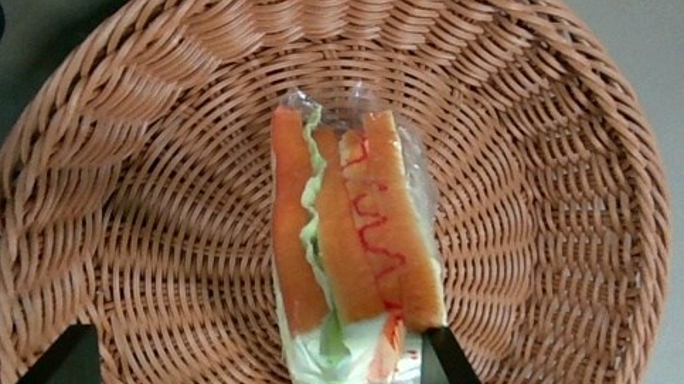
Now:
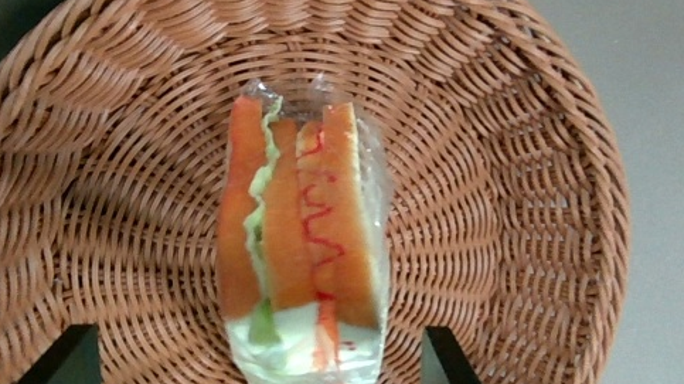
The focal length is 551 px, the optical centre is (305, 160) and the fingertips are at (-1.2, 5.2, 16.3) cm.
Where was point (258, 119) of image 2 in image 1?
[299, 129]
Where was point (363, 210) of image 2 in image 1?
[418, 218]
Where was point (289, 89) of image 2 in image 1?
[327, 98]
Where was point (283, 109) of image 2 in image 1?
[323, 118]
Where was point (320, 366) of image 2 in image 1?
[376, 375]
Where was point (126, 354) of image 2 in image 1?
[168, 364]
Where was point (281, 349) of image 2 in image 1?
[349, 361]
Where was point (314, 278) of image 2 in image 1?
[379, 288]
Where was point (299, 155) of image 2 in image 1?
[344, 164]
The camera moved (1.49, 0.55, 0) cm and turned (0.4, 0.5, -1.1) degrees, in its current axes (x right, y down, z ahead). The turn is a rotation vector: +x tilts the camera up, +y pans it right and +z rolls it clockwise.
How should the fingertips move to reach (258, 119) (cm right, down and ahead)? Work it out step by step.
Match in image 1: (299, 129)
Lens distortion: small
Corrected for the turn = (299, 129) rotated by (-0.4, -0.5, 1.1) degrees = (295, 133)
Disparity in x = 295 - 258 = 37 px
Pixels from centre = 295 - 305 = -10 px
Depth = (focal length * move right - pixels from centre * move ahead) / disparity = (551 * 1.49 - (-10) * 0) / 37 = (820.99 - 0) / 37 = 820.99 / 37 = 22.2 cm
Right of the camera = (x - centre x) * depth / focal length = (258 - 305) * 22.2 / 551 = -1.9 cm
Down from the camera = (y - centre y) * depth / focal length = (119 - 160) * 22.2 / 551 = -1.7 cm
From the fingertips = (right, down, depth) - fingertips = (-1.9, -1.7, 22.2) - (-1.2, 5.2, 16.3) = (-0.7, -6.9, 5.9) cm
Between the fingers? no
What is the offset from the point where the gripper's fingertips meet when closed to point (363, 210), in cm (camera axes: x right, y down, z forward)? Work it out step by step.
Match in image 1: (418, 218)
Lens distortion: small
Corrected for the turn = (418, 218) rotated by (-0.4, -0.5, 1.1) degrees = (412, 224)
Disparity in x = 412 - 363 = 49 px
Pixels from centre = 412 - 305 = 107 px
Depth = (focal length * move right - pixels from centre * move ahead) / disparity = (551 * 1.49 - 107 * 0) / 49 = (820.99 - 0) / 49 = 820.99 / 49 = 16.8 cm
Right of the camera = (x - centre x) * depth / focal length = (363 - 305) * 16.8 / 551 = 1.8 cm
Down from the camera = (y - centre y) * depth / focal length = (210 - 160) * 16.8 / 551 = 1.5 cm
From the fingertips = (right, down, depth) - fingertips = (1.8, 1.5, 16.8) - (-1.2, 5.2, 16.3) = (3.0, -3.7, 0.5) cm
Between the fingers? no
